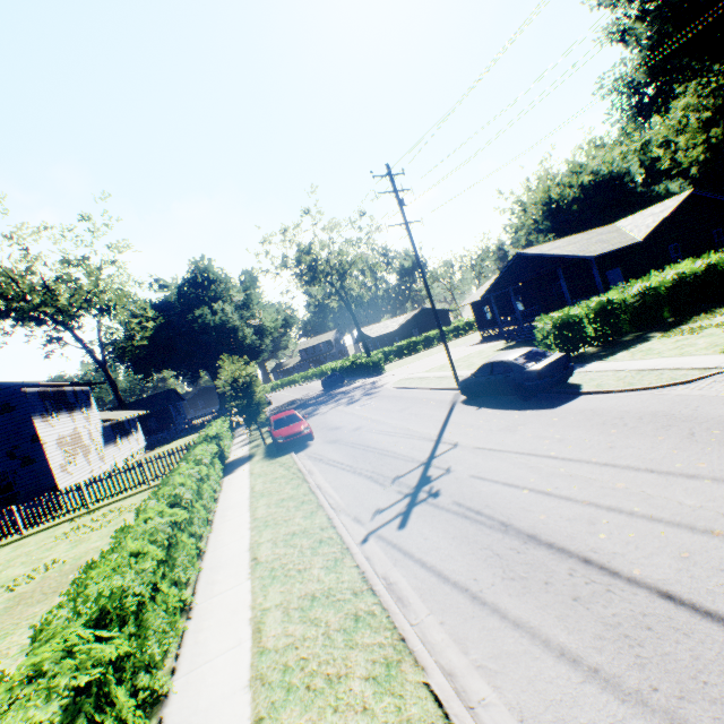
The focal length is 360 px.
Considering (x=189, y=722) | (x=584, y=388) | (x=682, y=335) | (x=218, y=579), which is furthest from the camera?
(x=682, y=335)

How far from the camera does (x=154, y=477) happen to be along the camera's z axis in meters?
21.1

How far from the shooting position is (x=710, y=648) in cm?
345

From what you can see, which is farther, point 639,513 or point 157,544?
point 157,544

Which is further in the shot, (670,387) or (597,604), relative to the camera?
(670,387)

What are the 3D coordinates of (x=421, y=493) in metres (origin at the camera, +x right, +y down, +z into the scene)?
(1.42, 3.14, 8.62)

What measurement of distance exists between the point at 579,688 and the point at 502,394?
11.3 meters

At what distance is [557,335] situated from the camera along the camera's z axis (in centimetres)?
1700

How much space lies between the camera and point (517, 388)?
13.2m

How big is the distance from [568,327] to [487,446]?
32.9ft

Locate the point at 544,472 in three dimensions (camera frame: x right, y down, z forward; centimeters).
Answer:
(387, 234, 767)

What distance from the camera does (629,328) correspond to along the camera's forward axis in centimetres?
1789

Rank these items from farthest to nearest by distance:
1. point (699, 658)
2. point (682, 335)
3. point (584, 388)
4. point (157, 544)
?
point (682, 335) → point (584, 388) → point (157, 544) → point (699, 658)

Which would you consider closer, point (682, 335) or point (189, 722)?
point (189, 722)

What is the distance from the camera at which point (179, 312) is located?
5866cm

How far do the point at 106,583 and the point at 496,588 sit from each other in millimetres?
5576

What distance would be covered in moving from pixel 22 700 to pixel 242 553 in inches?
205

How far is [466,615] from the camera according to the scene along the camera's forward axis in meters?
4.76

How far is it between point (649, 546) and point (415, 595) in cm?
327

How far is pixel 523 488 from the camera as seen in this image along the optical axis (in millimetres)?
7348

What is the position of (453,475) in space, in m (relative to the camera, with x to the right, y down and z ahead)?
(2.27, 2.83, 9.01)

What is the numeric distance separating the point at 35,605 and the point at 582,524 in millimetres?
13375

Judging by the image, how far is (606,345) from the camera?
1755 centimetres
